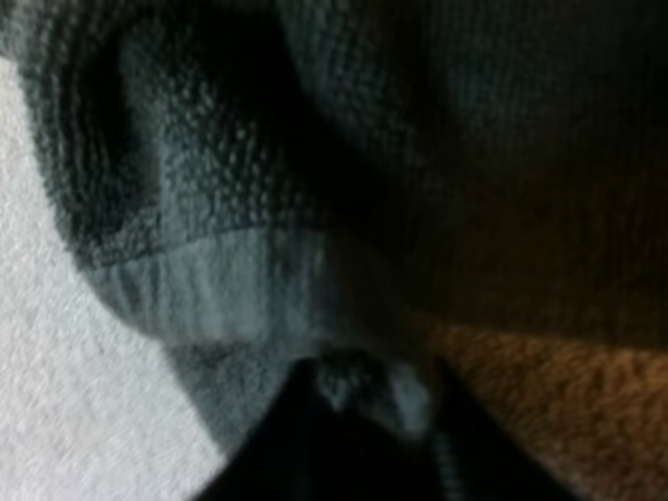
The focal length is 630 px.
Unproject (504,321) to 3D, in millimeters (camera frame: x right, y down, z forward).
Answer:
(34, 13, 132)

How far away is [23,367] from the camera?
0.651ft

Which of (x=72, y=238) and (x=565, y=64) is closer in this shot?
(x=565, y=64)

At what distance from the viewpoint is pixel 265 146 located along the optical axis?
0.398 feet

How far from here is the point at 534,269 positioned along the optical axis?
0.416 feet

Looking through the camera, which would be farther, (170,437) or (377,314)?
(170,437)

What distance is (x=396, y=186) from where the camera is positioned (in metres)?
0.129

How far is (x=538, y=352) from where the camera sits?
131 millimetres

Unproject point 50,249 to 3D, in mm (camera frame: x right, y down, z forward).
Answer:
(-87, -3, 191)

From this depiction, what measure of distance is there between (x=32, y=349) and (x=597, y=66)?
0.570ft

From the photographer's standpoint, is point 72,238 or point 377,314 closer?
point 377,314

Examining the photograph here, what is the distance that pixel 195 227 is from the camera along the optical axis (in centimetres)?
12.8

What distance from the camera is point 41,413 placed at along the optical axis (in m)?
0.194

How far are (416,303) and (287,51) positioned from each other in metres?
0.059

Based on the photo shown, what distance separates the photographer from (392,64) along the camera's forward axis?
12.4cm

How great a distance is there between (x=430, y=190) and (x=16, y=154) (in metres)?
0.137

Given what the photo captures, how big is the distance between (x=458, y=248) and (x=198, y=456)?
0.276 ft
